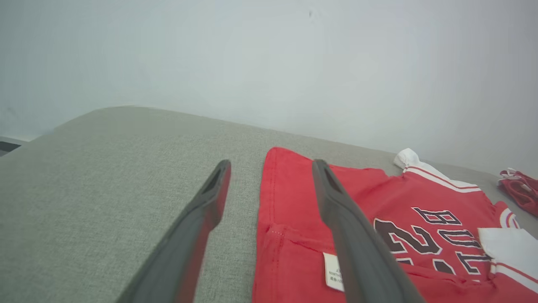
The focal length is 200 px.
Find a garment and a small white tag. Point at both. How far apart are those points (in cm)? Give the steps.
Garment: at (430, 213), depth ≈ 28.4 cm
Small white tag: at (333, 275), depth ≈ 17.3 cm
Difference across the image ≈ 17.6 cm
Depth difference = 28.4 - 17.3 = 11.1 cm
Straight-line distance = √(difference across the image² + depth difference²) = √(17.6² + 11.1²) = 20.8 cm
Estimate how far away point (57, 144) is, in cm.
27.8
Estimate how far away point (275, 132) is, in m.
0.43
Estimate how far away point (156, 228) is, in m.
0.20
